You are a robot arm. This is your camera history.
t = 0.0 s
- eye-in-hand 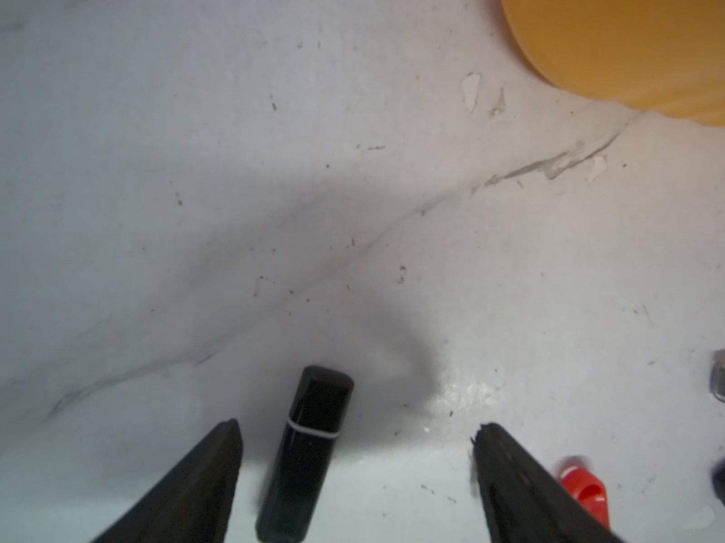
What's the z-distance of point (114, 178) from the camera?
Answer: 3.5 inches.
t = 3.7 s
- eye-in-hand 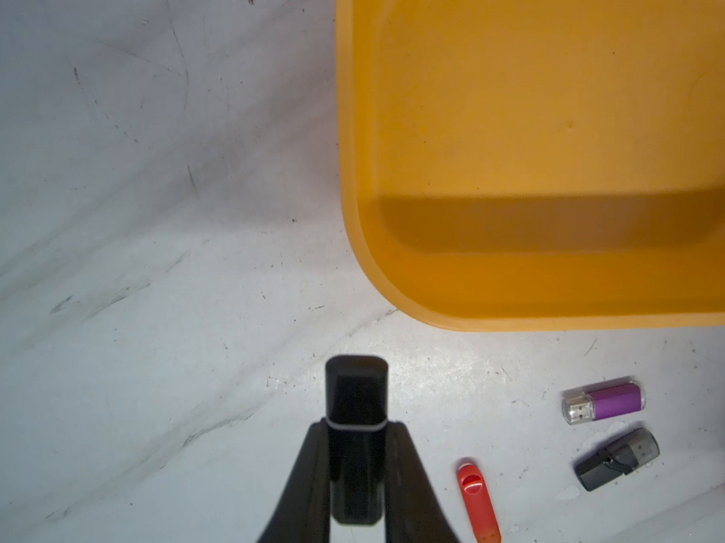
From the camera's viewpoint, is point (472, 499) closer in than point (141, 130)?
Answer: No.
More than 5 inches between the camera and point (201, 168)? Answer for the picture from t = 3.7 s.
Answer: Yes.
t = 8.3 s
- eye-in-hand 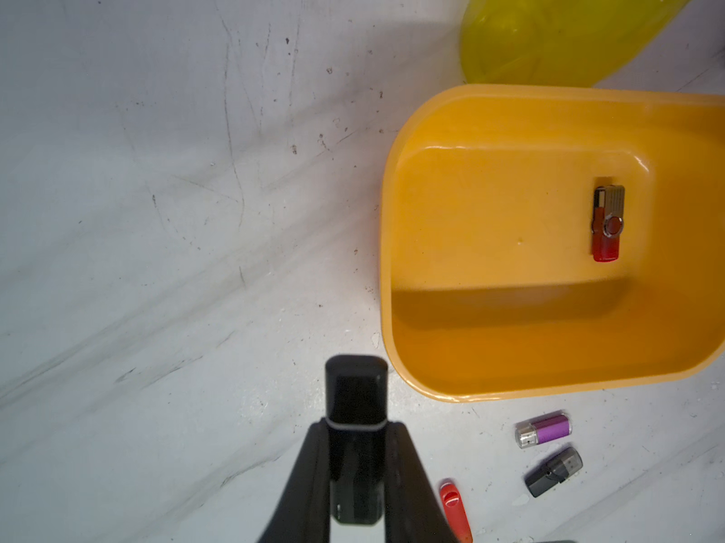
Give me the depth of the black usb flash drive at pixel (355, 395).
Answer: 3.4 inches.
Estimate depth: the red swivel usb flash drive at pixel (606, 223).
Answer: 9.1 inches.
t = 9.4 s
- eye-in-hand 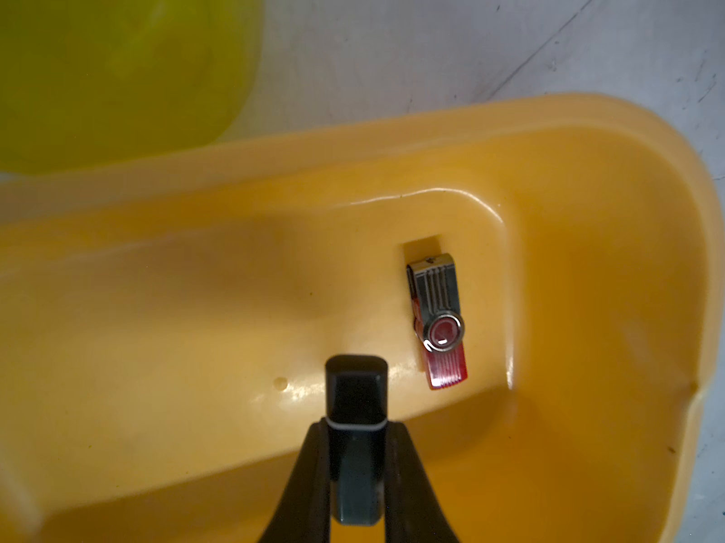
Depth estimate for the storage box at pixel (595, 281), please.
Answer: 4.2 inches.
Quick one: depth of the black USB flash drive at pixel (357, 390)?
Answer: 3.3 inches.
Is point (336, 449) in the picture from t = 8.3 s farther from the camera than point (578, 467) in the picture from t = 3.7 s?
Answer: No.
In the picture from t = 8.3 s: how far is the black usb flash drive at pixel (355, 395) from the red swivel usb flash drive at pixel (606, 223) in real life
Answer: 9.8 inches.
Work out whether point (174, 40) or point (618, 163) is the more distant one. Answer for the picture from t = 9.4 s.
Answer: Point (174, 40).
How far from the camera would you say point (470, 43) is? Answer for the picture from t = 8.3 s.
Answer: 8.1 inches.
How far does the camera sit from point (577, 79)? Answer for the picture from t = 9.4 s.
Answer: 4.7 inches.
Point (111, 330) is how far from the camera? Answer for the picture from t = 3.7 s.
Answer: 7.3 inches.
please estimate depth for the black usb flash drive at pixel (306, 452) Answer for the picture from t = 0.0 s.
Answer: 3.9 inches.
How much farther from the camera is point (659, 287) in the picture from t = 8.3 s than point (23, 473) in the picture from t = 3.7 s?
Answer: 1.6 inches.
